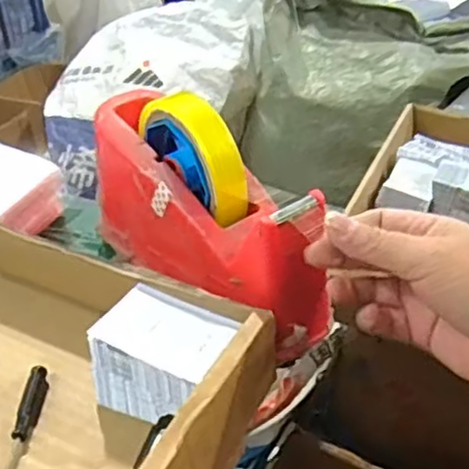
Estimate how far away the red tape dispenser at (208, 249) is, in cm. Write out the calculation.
Opposite edges: (94, 136), (328, 298)
Actual span ≈ 18.0 cm
Span in pixels = √((328 - 94)² + (298 - 136)²) = 285 px
Focal length ≈ 660 px
Depth = focal length · actual span / span in pixels = 660 · 18.0 / 285 = 41.7 cm
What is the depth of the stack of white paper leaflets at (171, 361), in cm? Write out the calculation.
Opposite edges: (87, 330), (203, 377)
Actual span ≈ 7.2 cm
Span in pixels = √((203 - 87)² + (377 - 330)²) = 125 px
Depth = focal length · actual span / span in pixels = 660 · 7.2 / 125 = 38.0 cm
